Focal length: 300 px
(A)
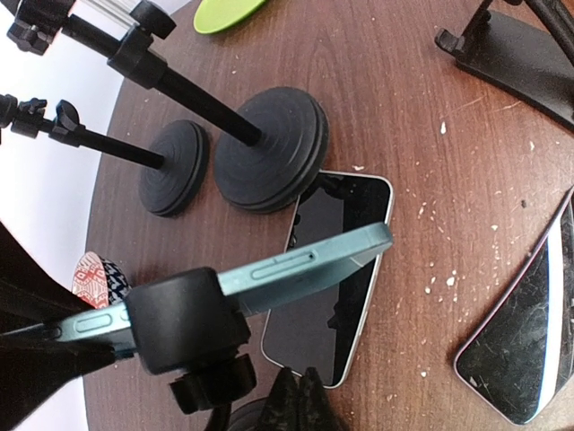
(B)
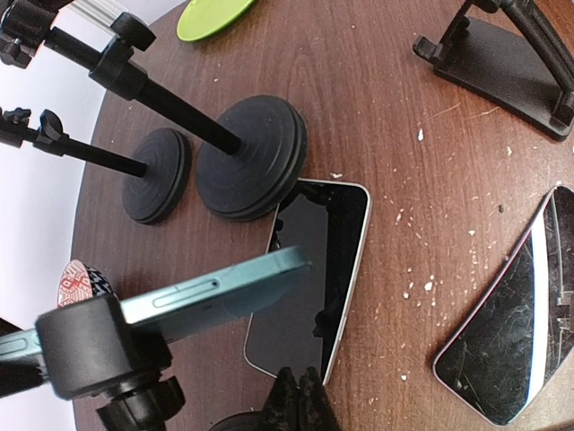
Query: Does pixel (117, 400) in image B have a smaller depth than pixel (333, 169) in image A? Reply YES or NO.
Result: YES
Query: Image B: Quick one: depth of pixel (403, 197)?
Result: about 19.4 cm
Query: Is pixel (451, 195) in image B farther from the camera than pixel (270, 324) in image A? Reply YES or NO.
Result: NO
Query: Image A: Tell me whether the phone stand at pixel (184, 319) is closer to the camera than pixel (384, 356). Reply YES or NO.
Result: YES
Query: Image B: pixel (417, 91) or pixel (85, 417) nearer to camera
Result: pixel (417, 91)
